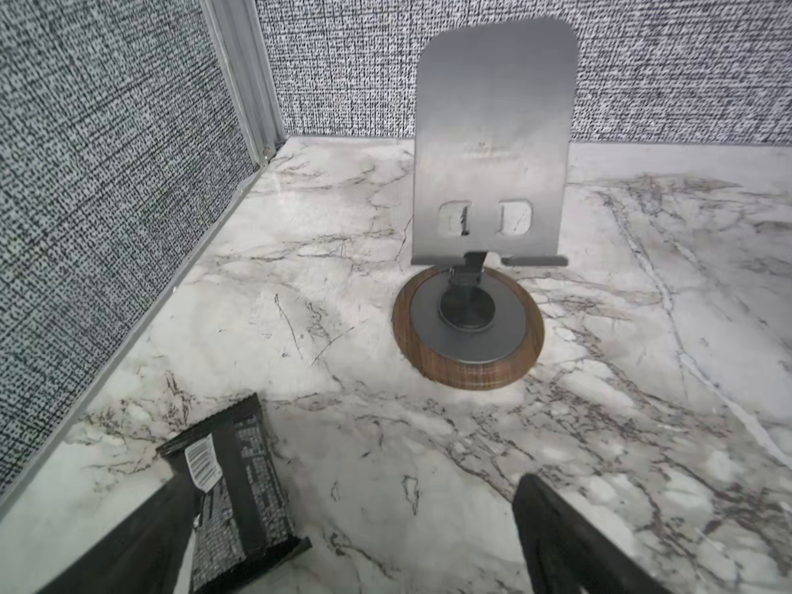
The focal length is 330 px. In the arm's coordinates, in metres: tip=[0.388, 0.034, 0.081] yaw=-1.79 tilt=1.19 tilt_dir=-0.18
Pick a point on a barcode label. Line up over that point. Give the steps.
Barcode label: at (204, 463)
Where the gripper would land: (365, 544)
Gap right in the image: about -0.075 m
Gap up in the image: about 0.029 m
Image right, in the arm's axes = (cos(yaw), sin(yaw)) = (cos(-1.79), sin(-1.79)) = (-0.217, -0.976)
Image up, in the arm's axes = (-sin(yaw), cos(yaw)) = (0.976, -0.217)
Move = gap right * image right + gap up * image up = -0.075 * (-0.217, -0.976) + 0.029 * (0.976, -0.217) = (0.045, 0.067) m
Target = tip + move = (0.388, 0.034) + (0.045, 0.067) = (0.433, 0.101) m
Length of the move = sqrt(0.045^2 + 0.067^2) = 0.081 m
Lined up to begin with (within 0.02 m)? 0.081 >= 0.02, so no
